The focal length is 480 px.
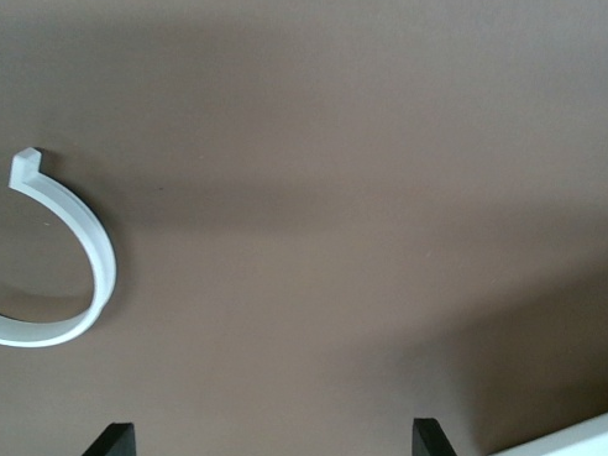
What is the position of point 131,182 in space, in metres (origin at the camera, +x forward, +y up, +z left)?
(0.365, 0.034, 0.130)

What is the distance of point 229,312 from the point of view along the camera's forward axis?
1.365 ft

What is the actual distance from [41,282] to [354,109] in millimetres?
297

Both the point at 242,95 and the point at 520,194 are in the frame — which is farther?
the point at 520,194

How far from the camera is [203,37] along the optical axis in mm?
320

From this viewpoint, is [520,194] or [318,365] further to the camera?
[318,365]

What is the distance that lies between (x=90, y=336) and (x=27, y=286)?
6.9 cm

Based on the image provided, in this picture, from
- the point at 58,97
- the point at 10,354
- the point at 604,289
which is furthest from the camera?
the point at 10,354

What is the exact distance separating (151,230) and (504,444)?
41.2 cm

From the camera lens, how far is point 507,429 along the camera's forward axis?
0.474 m

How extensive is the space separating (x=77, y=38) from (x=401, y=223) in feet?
0.860

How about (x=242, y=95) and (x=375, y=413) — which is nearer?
(x=242, y=95)

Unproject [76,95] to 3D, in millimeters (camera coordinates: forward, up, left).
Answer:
(337, 92, 159)

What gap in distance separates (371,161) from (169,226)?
0.165 metres

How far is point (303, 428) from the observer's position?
47.8 cm

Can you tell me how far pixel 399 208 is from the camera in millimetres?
371

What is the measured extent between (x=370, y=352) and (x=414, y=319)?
0.173ft

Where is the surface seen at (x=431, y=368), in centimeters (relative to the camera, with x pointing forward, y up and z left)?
(44.1, -13.2, -12.0)

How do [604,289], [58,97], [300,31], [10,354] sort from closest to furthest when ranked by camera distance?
[300,31]
[58,97]
[604,289]
[10,354]

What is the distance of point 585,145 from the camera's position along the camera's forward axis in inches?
13.65

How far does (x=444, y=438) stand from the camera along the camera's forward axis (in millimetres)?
131

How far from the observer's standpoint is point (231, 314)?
0.417 metres

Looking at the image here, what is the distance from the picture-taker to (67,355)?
440mm
